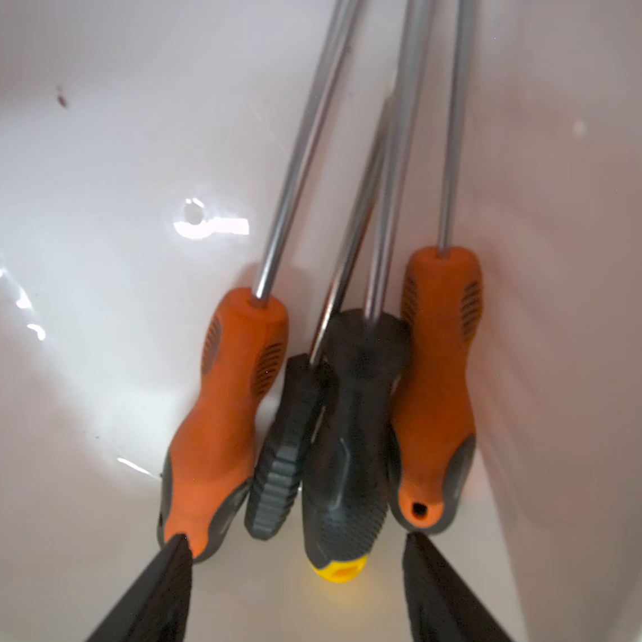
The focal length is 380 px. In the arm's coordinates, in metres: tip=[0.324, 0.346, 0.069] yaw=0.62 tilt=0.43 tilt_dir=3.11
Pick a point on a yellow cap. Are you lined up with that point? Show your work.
Yellow cap: pixel (341, 571)
Going straight down, the gripper lands at: (330, 509)
Offset right in the image ≈ 0.003 m
Offset up in the image ≈ -0.024 m
Image right, in the arm's axes = (cos(yaw), sin(yaw)) = (cos(0.62), sin(0.62)) = (0.814, 0.581)
Image up, in the arm's axes = (-sin(yaw), cos(yaw)) = (-0.581, 0.814)
Move = offset right × image right + offset up × image up = 0.003 × (0.814, 0.581) + (-0.024) × (-0.581, 0.814) = (0.016, -0.018) m
Target = tip + move = (0.324, 0.346) + (0.016, -0.018) = (0.340, 0.328) m
Distance to move = √(0.016² + (-0.018)²) = 0.024 m
Lined up (within 0.02 m)? 0.024 ≥ 0.02, so no
